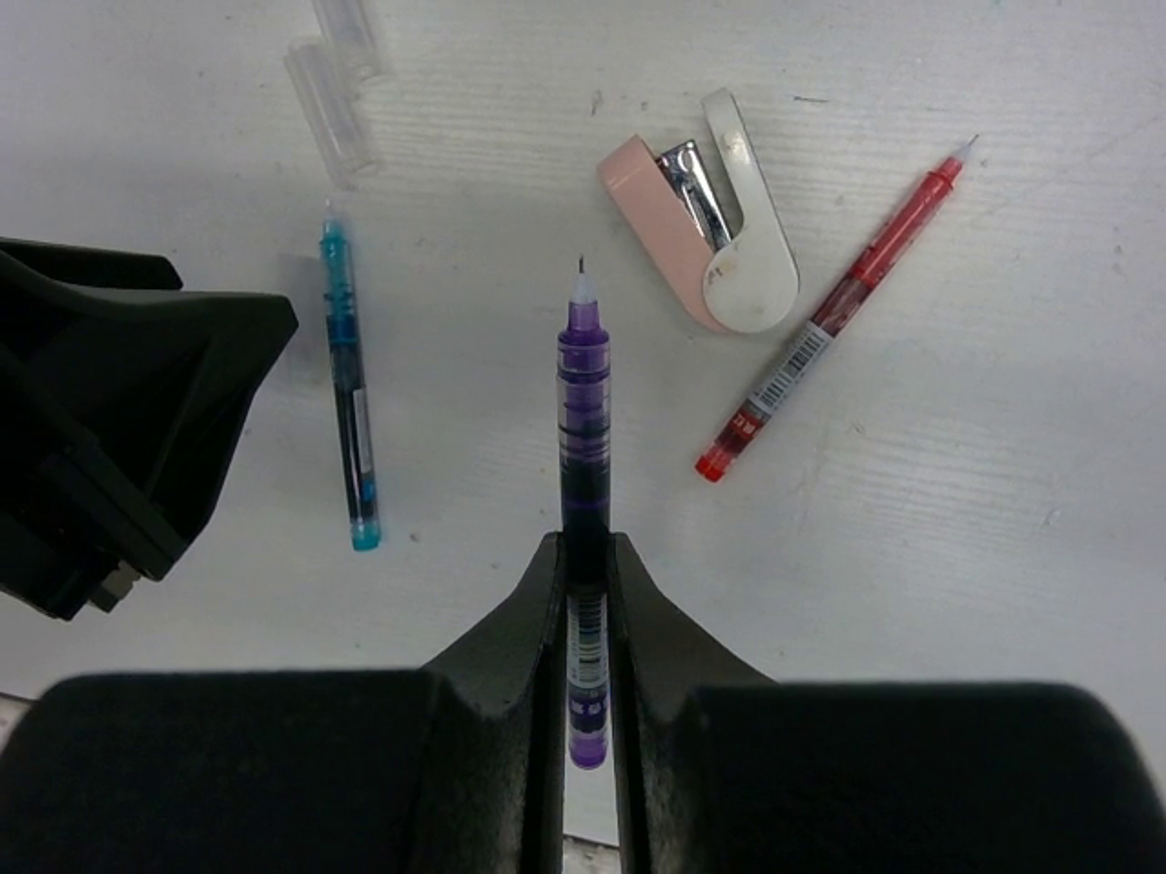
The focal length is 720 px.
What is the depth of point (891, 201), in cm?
20.8
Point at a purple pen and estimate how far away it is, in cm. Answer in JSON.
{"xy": [583, 392], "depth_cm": 12.3}
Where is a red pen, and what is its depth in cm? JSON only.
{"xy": [838, 301], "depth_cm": 21.1}
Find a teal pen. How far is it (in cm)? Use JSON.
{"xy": [347, 383], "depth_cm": 24.8}
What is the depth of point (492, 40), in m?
0.22
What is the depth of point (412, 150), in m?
0.23
